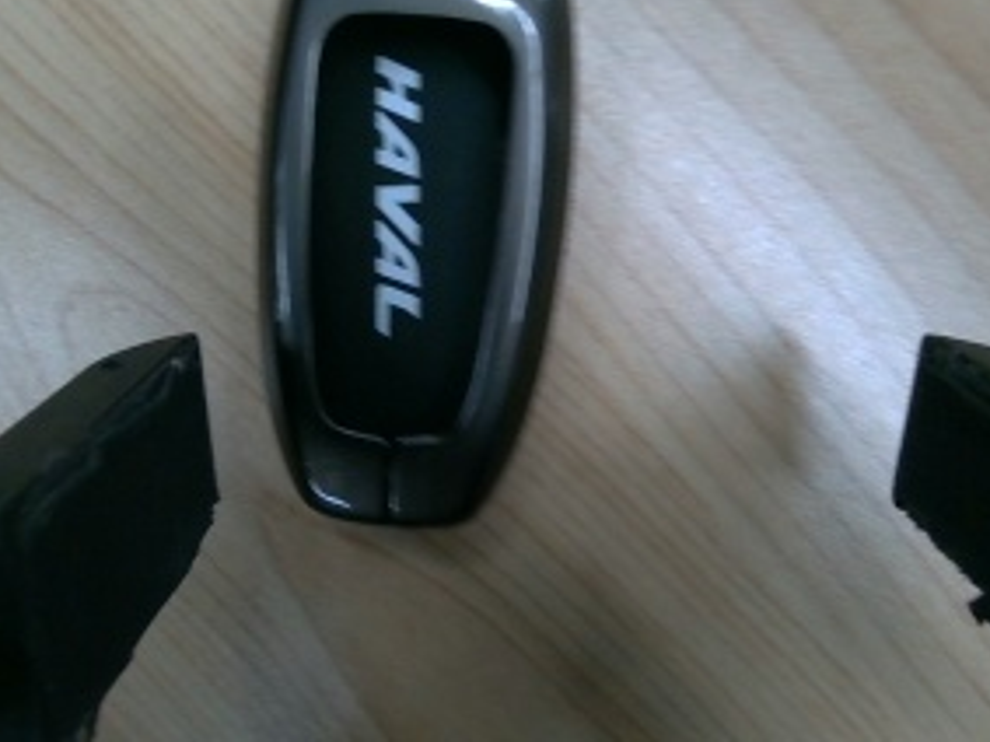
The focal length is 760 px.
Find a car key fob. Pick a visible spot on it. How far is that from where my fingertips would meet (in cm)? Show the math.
Where the fingertips would meet: pixel (544, 380), depth: about 11.2 cm
Car key fob: pixel (418, 169), depth: about 10.5 cm
Ahead = object depth - fingertip depth = 10.5 - 11.2 = -0.7 cm
Right of the fingertips: about -1.8 cm
Down from the fingertips: about -2.9 cm
Total distance = sqrt(ahead^2 + right^2 + down^2) = sqrt((-0.7)^2 + (-1.8)^2 + (-2.9)^2) = 3.5 cm
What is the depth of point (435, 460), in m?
0.100
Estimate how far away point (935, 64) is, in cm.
11.3
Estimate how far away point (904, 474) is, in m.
0.090
